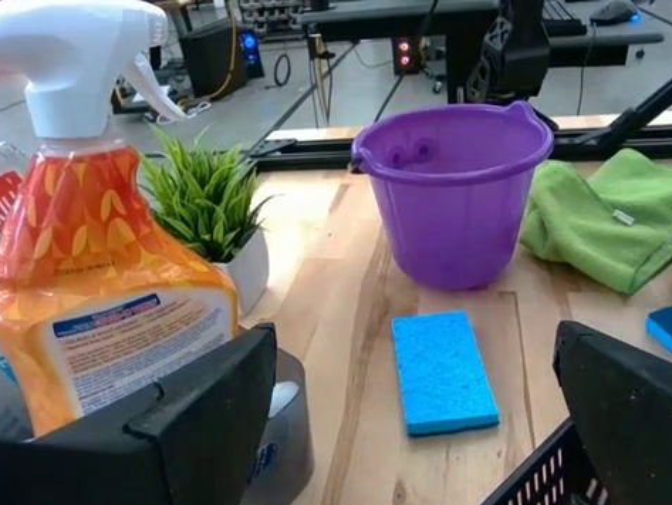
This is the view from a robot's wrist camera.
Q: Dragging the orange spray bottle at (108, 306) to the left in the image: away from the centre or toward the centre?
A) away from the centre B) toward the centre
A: A) away from the centre
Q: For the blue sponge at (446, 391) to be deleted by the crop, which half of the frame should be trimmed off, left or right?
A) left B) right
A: B) right
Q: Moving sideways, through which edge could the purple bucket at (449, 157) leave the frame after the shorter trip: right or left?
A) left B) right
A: B) right
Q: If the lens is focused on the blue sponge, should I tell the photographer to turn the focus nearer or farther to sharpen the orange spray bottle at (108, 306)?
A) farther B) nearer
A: B) nearer
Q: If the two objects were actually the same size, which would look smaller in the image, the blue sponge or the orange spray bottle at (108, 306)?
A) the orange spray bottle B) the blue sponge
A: B) the blue sponge
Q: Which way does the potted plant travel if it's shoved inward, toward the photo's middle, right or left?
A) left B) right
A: B) right
